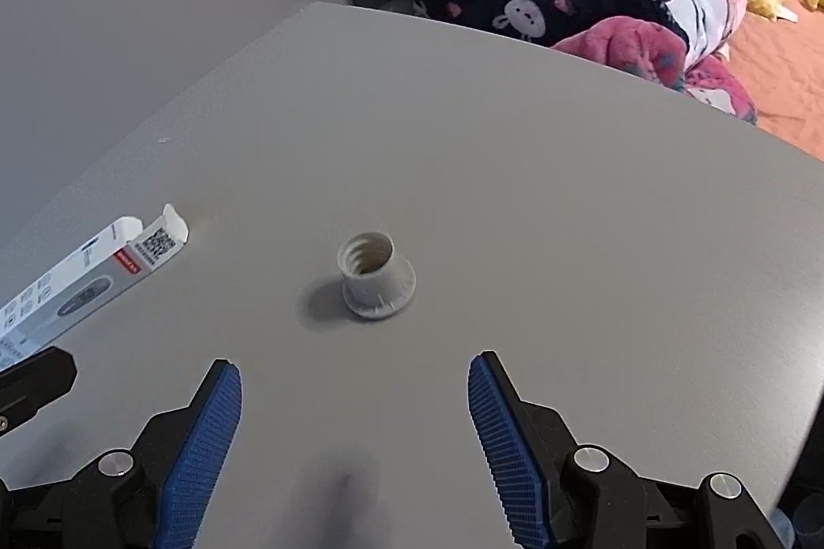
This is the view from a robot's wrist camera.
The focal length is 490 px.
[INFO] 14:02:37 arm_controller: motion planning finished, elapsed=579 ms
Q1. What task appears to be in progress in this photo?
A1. A gripper with open jaws appears to be approaching a small object in order to pick it up.

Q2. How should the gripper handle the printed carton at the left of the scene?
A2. The carton should be grasped gently by its sides so that the thin cardboard is not crushed.

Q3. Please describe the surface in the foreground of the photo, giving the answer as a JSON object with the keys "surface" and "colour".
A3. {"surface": "smooth tabletop", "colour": "grey"}

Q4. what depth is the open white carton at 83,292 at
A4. 25.4cm

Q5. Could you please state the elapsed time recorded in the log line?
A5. The recorded elapsed time is 579 ms.

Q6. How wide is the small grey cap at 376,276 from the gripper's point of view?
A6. 3.0cm

